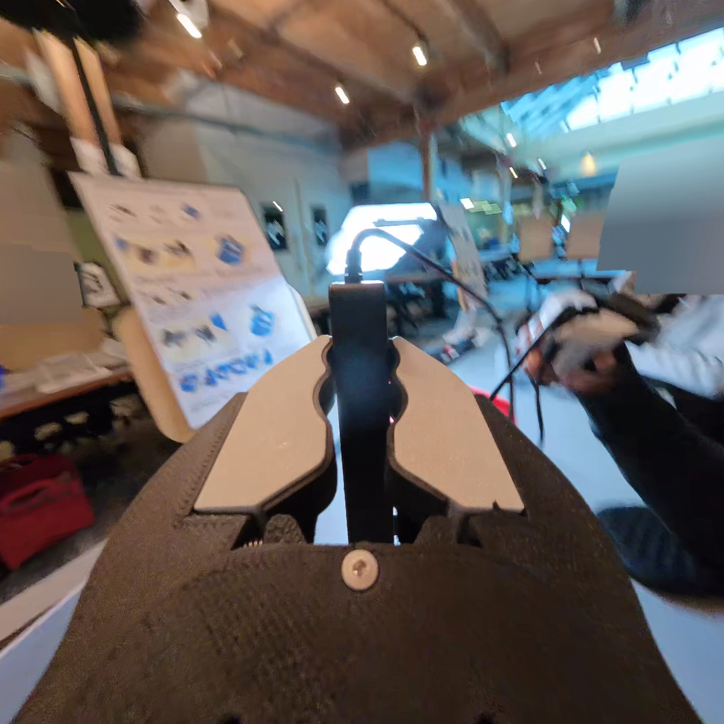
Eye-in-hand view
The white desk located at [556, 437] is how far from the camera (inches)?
25.1 inches.
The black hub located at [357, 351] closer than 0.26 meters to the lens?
Yep.
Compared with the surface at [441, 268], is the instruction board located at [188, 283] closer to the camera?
Nope.
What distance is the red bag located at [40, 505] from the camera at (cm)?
130.4 centimeters.
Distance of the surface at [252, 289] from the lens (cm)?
60.8 centimeters.
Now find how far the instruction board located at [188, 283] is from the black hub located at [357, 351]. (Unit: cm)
53.0 centimeters.
